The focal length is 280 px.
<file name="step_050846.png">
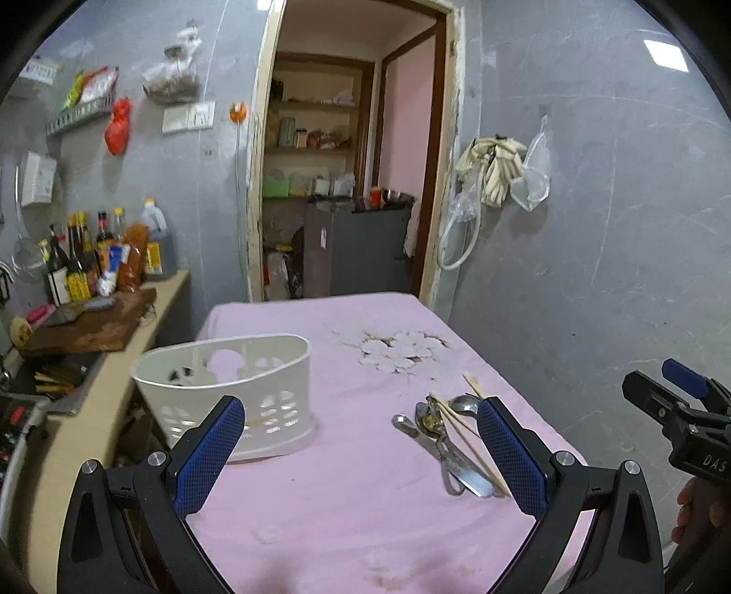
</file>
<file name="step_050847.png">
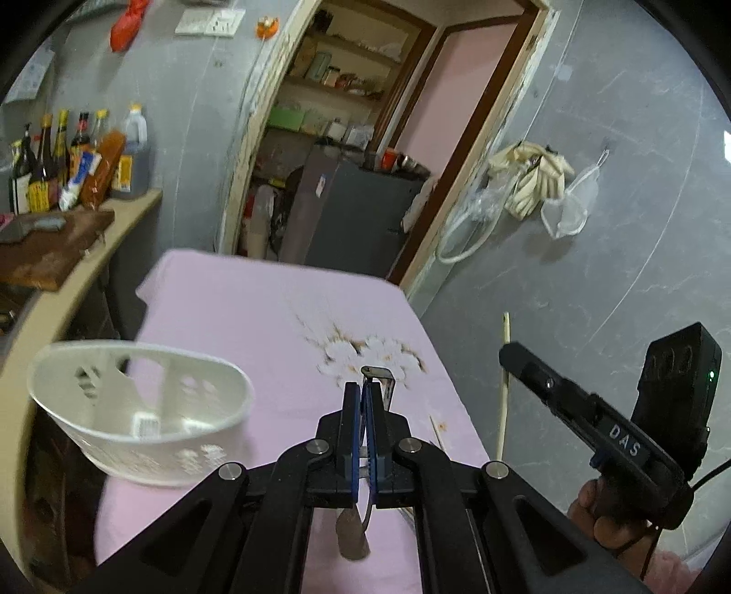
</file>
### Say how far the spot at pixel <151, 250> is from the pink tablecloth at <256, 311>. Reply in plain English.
The spot at pixel <151, 250> and the pink tablecloth at <256, 311> are 24 inches apart.

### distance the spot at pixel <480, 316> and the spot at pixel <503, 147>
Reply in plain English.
The spot at pixel <503, 147> lies at a distance from the spot at pixel <480, 316> of about 25 inches.

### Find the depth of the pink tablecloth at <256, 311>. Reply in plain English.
The pink tablecloth at <256, 311> sits 16 inches from the camera.

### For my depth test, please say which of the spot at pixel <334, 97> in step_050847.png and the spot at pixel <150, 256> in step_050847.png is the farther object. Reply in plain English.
Out of the spot at pixel <334, 97> in step_050847.png and the spot at pixel <150, 256> in step_050847.png, the one further from the camera is the spot at pixel <334, 97> in step_050847.png.

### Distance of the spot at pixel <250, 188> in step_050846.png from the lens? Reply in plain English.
The distance from the camera to the spot at pixel <250, 188> in step_050846.png comes out to 30 inches.

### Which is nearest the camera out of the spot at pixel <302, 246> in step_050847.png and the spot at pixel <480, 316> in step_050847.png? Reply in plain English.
Of the two, the spot at pixel <302, 246> in step_050847.png and the spot at pixel <480, 316> in step_050847.png, the one nearest the camera is the spot at pixel <480, 316> in step_050847.png.

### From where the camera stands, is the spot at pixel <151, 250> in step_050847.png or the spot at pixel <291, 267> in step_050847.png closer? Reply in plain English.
In the comparison between the spot at pixel <151, 250> in step_050847.png and the spot at pixel <291, 267> in step_050847.png, the closer to the camera is the spot at pixel <291, 267> in step_050847.png.

